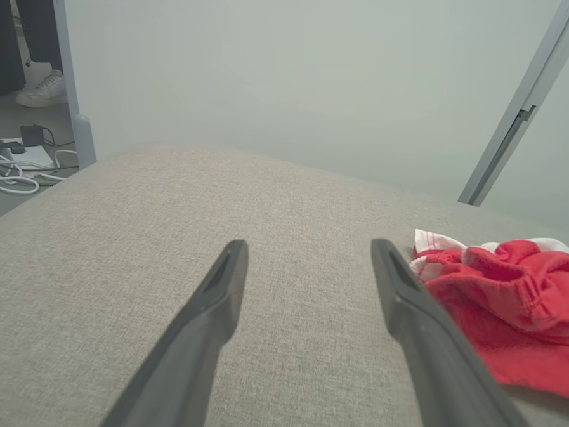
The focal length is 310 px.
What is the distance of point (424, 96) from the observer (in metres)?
0.65

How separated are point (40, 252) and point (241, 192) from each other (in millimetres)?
184

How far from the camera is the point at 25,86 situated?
5.648 feet

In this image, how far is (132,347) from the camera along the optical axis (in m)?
0.19

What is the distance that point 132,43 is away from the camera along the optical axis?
70.2cm

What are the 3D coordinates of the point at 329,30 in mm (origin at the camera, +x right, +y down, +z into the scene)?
(90, -360, 616)

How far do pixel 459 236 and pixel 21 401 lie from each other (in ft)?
1.27

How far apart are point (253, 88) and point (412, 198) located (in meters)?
0.45

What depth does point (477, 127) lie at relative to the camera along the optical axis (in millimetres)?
658

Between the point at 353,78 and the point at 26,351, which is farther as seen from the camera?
the point at 353,78

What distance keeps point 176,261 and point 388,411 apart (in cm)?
18.3

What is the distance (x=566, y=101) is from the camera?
0.60 meters

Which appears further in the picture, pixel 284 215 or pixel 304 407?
pixel 284 215

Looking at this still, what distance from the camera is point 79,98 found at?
79.9cm

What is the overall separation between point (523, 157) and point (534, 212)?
16.2cm

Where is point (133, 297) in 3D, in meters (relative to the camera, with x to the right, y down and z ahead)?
(-0.102, 0.057, 0.219)

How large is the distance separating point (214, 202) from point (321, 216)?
0.11 metres

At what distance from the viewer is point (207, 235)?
28.3 cm

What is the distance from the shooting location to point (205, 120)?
76.4 cm

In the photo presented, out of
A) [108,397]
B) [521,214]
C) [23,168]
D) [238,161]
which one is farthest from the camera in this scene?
[23,168]

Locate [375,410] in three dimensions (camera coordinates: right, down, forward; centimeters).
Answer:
(5.2, 11.5, 17.1)

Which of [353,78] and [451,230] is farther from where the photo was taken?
[353,78]

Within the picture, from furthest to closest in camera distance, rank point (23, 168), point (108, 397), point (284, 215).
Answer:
point (23, 168)
point (284, 215)
point (108, 397)
